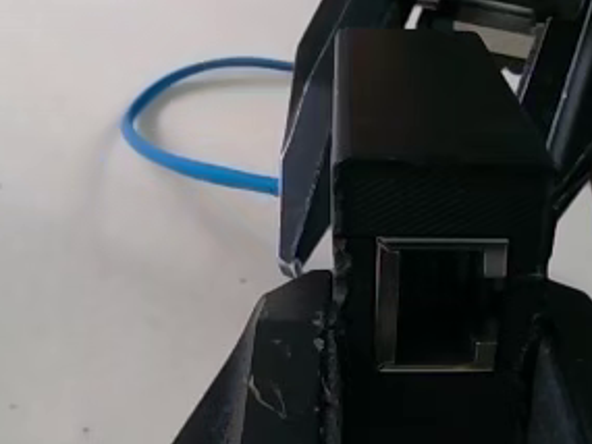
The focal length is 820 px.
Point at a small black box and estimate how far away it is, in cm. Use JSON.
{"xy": [424, 353], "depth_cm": 8.2}
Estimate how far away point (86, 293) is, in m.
0.256
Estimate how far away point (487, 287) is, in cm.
8.1
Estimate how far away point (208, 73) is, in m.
0.386
